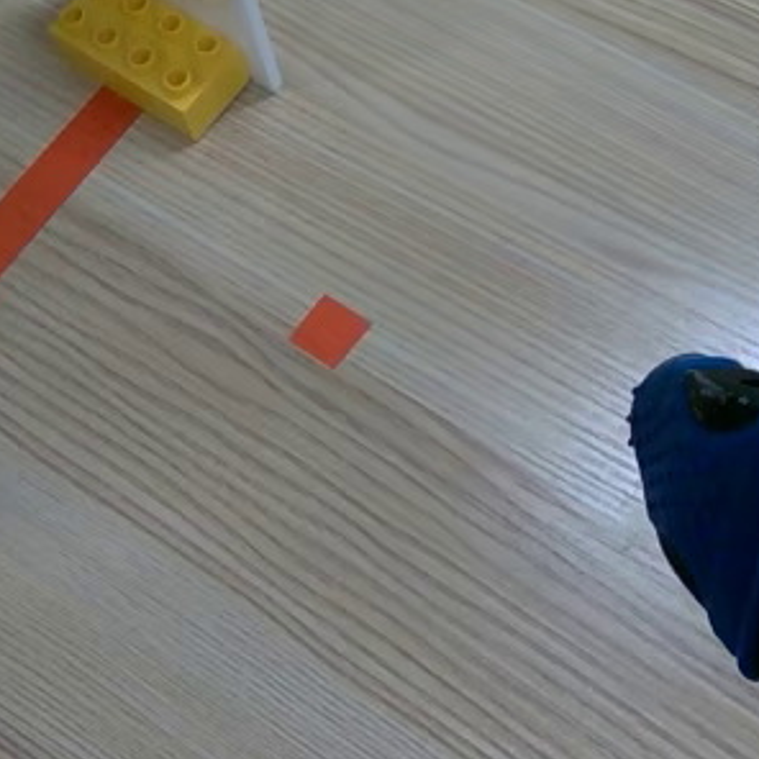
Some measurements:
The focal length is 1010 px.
how big is the yellow brick at (121,34) lengthwise
In cm, please.
6.6 cm
How far should the jaws open to grab the yellow brick at (121,34)? In cm, please.
3.5 cm
